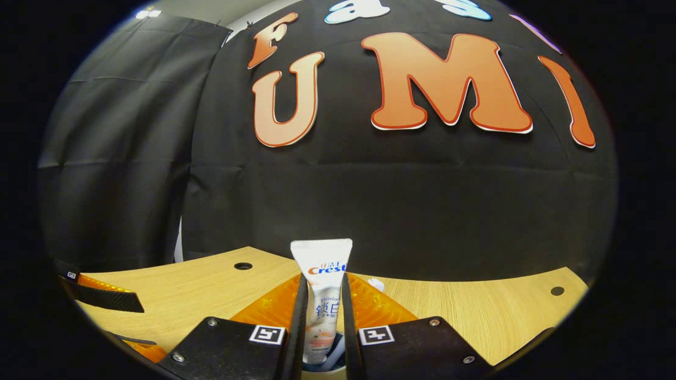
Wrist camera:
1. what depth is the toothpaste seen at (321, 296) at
112 mm
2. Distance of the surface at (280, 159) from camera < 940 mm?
Yes
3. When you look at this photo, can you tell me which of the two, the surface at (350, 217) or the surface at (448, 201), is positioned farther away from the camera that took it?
The surface at (350, 217)
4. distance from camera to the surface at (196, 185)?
650 mm
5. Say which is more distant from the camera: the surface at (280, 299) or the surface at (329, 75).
The surface at (329, 75)
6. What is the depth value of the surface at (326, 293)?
113 mm
